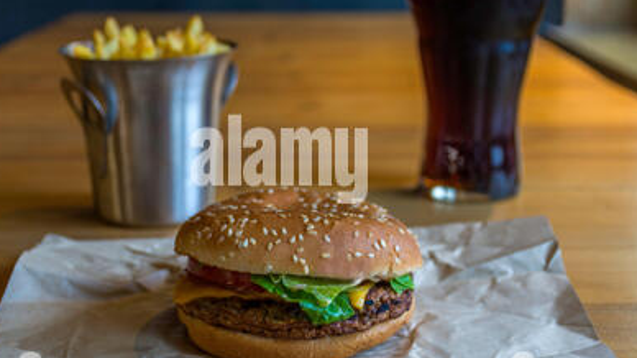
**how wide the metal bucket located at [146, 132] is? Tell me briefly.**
I'd put it at 92 mm.

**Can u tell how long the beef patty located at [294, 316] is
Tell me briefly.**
101 mm, roughly.

